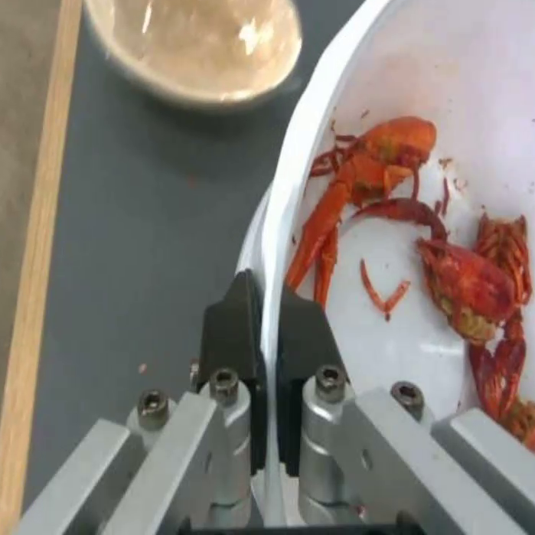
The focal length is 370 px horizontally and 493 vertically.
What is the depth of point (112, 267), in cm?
35.1
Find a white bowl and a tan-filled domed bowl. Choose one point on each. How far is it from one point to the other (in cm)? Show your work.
White bowl: at (490, 61), depth ~ 18.0 cm
Tan-filled domed bowl: at (210, 46), depth ~ 41.2 cm
Difference in the image plane ~ 18.3 cm
Depth difference = 41.2 - 18.0 = 23.2 cm
Distance = sqrt(difference in the image plane**2 + depth difference**2) = sqrt(18.3**2 + 23.2**2) = 29.5 cm
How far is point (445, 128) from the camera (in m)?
0.201
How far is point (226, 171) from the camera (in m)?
0.414
